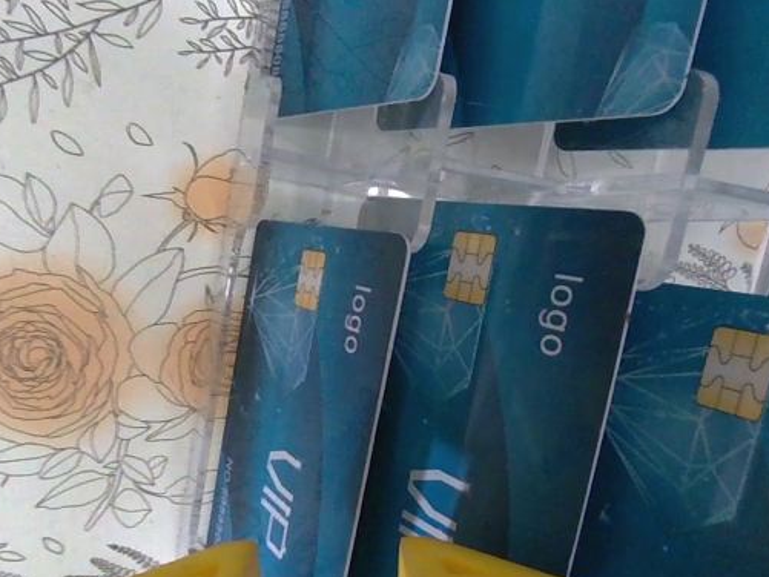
Prompt: Camera's-eye view: which sideways move, left or right, would risk hitting the credit card at <696, 531>?
Response: Right.

Prompt: Project the centers of the credit card at <696, 531> and the blue VIP card at <324, 286> onto the image's horizontal axis. Which end of the resulting interval, left or right, comes from the credit card at <696, 531>?
Response: Right.

Prompt: Which of the credit card at <696, 531> or the blue VIP card at <324, 286> leaves more empty space between itself and the top of the image?
Response: The credit card.

